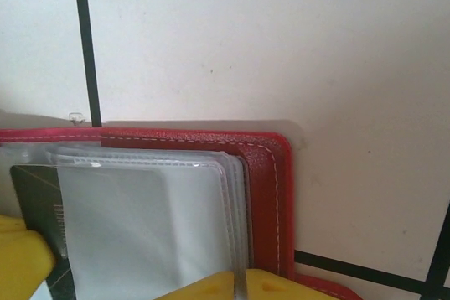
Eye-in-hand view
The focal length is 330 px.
How far off is the dark card located at (37,188) from the hand's fingertips?
74 millimeters
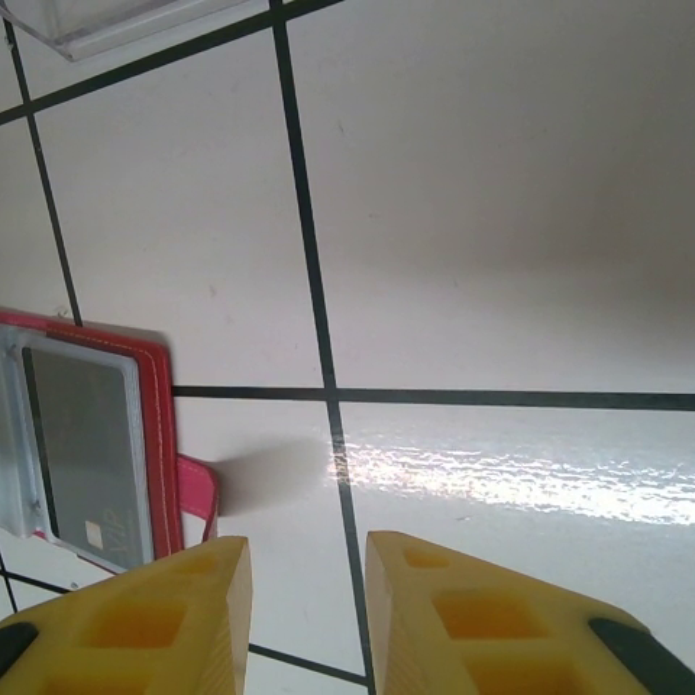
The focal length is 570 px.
How far off is the grey card located at (90,442) from the hand's fingertips?
143 millimeters
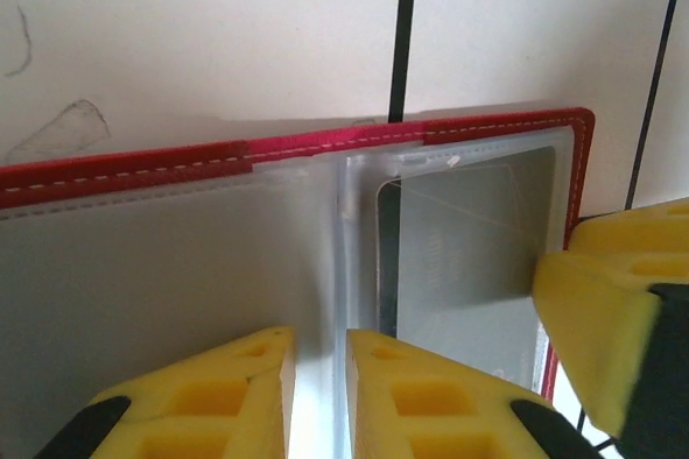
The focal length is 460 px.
How far off is the card holder located at (118,249) from the hand's fingertips?
45 millimeters
